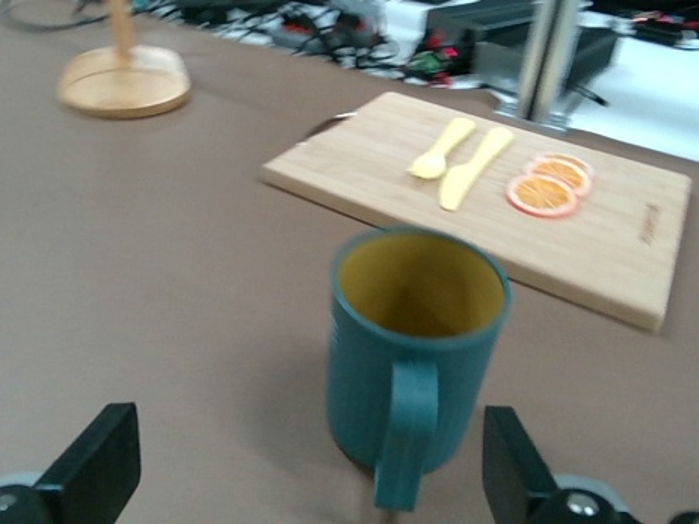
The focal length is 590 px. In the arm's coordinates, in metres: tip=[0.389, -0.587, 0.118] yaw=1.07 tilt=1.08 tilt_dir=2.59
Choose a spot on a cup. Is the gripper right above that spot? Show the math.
Cup: at (417, 349)
Going straight down, the gripper lands: below the picture
Error right in the picture: about 0.040 m
Error up in the picture: about 0.062 m
Picture right, in the arm's axes = (cos(yaw), sin(yaw)) = (cos(1.07), sin(1.07)) = (0.480, 0.877)
Picture up, in the arm's axes = (-sin(yaw), cos(yaw)) = (-0.877, 0.480)
Move = error right * picture right + error up * picture up = 0.040 * (0.480, 0.877) + 0.062 * (-0.877, 0.480) = (-0.035, 0.065) m
Goal = tip + move = (0.389, -0.587) + (-0.035, 0.065) = (0.354, -0.522) m
Length of the move = sqrt((-0.035)^2 + 0.065^2) = 0.074 m
Lined up (within 0.02 m)? 0.074 >= 0.02, so no
